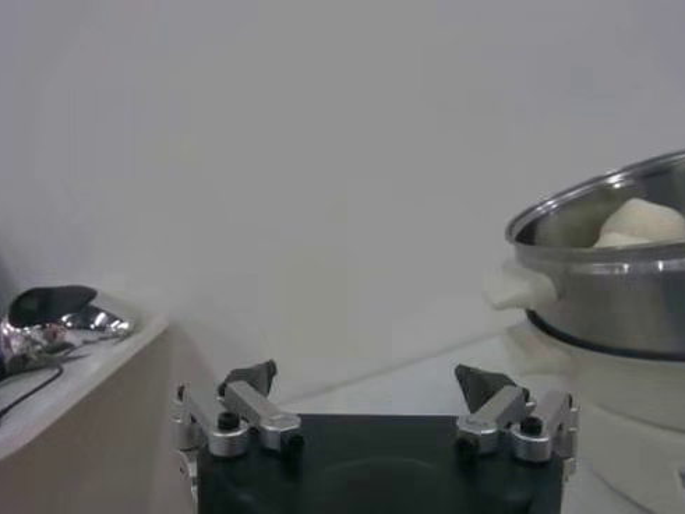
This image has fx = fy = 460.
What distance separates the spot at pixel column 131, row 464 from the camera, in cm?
Looking through the camera, the spot at pixel column 131, row 464 is about 80 cm away.
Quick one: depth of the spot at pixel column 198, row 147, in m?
The spot at pixel column 198, row 147 sits 0.68 m from the camera.
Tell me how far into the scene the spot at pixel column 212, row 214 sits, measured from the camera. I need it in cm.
The estimated depth of the spot at pixel column 212, row 214 from the camera is 69 cm.
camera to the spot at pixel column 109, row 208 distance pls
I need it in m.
Looking through the camera, the spot at pixel column 109, row 208 is about 0.70 m away.
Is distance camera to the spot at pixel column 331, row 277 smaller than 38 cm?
no
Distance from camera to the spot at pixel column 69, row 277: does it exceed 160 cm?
no
